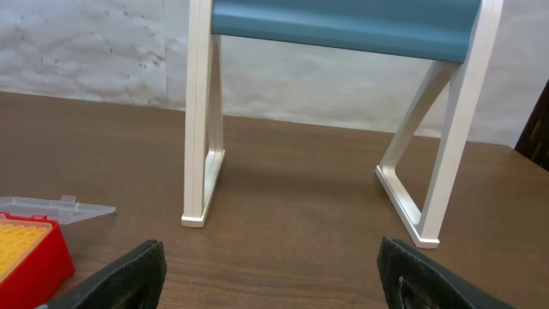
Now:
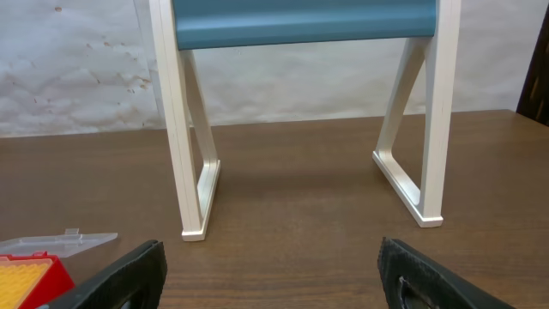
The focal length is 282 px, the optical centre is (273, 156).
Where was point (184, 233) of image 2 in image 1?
[183, 218]
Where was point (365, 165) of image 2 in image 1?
[367, 178]
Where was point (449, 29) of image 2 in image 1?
[479, 59]
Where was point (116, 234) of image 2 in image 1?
[113, 208]
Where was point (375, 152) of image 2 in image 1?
[378, 166]
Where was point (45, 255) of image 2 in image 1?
[45, 219]
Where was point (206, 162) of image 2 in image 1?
[211, 150]
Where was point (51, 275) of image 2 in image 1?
[49, 241]
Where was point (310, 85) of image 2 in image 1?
[323, 90]
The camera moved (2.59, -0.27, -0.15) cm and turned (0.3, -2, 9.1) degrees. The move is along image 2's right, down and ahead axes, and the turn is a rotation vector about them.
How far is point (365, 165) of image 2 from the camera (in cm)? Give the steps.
In image 1: (367, 178)
Lens distortion: small
Without the rotation = (367, 178) rotated by (-0.3, 2, -9.1) degrees = (381, 164)
Shift in x = 381 - 365 = 16 px
Pixels from centre = 381 - 273 = 108 px
Depth = (focal length * move right - pixels from centre * move ahead) / shift = (282 * 2.59 - 108 * (-0.15)) / 16 = (730.38 - (-16.2)) / 16 = 746.58 / 16 = 46.7 cm
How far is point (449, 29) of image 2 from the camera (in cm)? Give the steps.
In image 1: (479, 59)
Lens distortion: small
Without the rotation = (479, 59) rotated by (-0.3, 2, -9.1) degrees = (476, 25)
Shift in x = 476 - 449 = 27 px
Pixels from centre = 476 - 273 = 203 px
Depth = (focal length * move right - pixels from centre * move ahead) / shift = (282 * 2.59 - 203 * (-0.15)) / 27 = (730.38 - (-30.45)) / 27 = 760.83 / 27 = 28.2 cm
